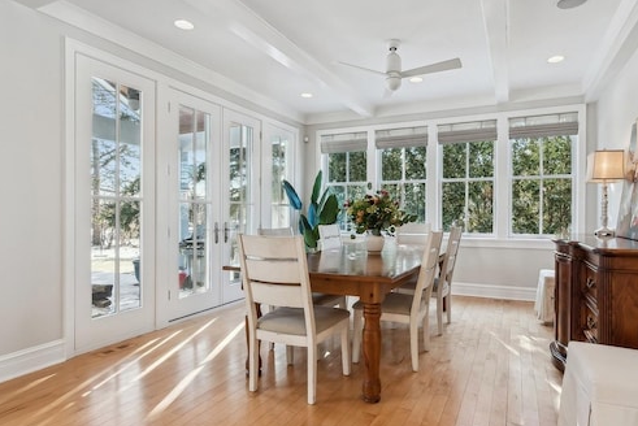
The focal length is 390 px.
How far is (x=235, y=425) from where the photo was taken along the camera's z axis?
210 centimetres

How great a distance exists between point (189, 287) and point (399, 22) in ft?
10.9

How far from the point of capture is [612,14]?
2.91m

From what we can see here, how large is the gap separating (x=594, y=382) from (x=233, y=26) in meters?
3.18

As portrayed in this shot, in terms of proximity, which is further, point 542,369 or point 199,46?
point 199,46

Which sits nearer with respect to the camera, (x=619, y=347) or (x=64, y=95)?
(x=619, y=347)

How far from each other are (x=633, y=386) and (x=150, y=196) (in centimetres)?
376

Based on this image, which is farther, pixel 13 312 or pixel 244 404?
pixel 13 312

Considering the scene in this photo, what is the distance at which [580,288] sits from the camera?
2.42 meters

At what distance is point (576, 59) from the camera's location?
380 cm

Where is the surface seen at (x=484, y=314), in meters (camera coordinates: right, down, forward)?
(1.82, 1.12, 4.15)

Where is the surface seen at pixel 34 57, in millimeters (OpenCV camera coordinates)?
(-2032, -1119, 2978)

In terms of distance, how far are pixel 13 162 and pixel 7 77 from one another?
58cm

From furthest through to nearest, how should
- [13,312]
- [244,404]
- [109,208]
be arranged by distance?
[109,208] > [13,312] > [244,404]

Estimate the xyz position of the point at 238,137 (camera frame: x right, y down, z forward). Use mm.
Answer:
(-989, -953, 4979)

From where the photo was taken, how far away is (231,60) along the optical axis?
13.6 feet

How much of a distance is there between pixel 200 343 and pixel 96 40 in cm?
268

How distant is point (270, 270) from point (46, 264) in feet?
6.10

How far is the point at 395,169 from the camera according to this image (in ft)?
19.0

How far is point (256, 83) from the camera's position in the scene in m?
4.86

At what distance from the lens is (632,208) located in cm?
276

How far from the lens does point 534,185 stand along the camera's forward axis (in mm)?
4893

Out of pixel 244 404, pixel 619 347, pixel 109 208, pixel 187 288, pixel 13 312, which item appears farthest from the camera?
pixel 187 288
